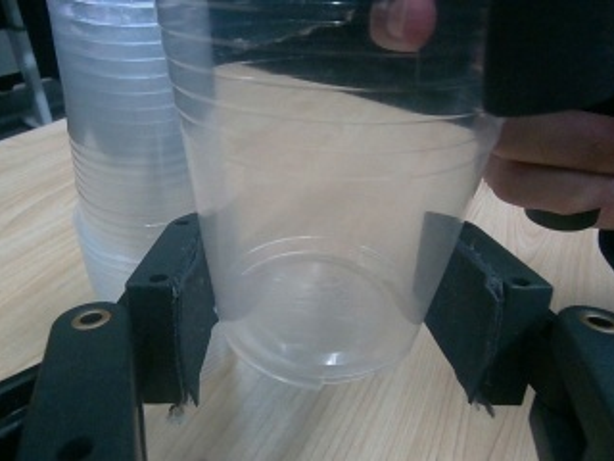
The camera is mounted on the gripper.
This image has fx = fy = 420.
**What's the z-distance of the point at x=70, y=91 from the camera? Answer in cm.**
13.4 cm

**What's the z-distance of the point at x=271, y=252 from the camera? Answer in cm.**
7.2 cm

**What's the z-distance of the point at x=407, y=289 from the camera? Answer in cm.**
7.9 cm

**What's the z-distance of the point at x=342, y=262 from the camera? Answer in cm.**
7.2 cm

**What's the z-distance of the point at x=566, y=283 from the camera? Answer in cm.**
31.5 cm

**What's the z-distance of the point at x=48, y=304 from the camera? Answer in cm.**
24.7 cm

